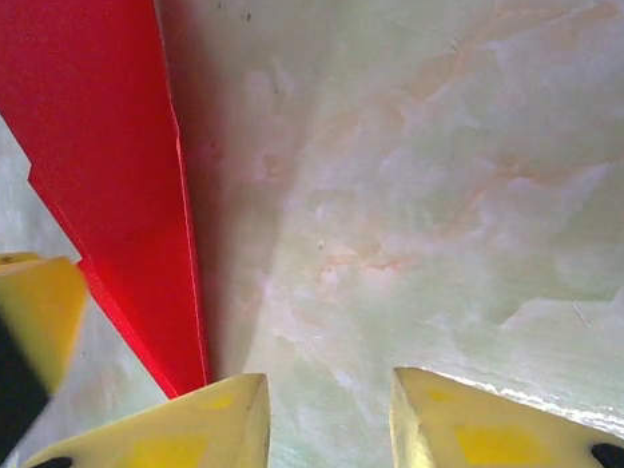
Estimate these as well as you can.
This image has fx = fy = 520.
Please give the three-axis offset from the jaws to the red paper at <58, 36>. Answer in a sentence.
0.096 m left, 0.045 m up and 0.123 m forward to get there.
